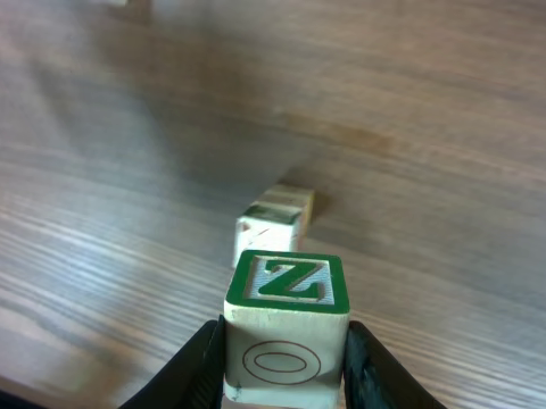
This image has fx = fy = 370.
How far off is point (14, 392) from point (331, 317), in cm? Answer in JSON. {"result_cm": 46.9}
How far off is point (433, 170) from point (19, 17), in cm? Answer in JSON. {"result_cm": 34.6}
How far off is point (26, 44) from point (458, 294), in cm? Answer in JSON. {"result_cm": 39.7}
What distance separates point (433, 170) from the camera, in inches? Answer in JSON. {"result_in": 10.1}
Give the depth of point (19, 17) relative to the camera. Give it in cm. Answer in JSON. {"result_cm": 30.2}
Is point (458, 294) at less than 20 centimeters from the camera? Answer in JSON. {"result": false}
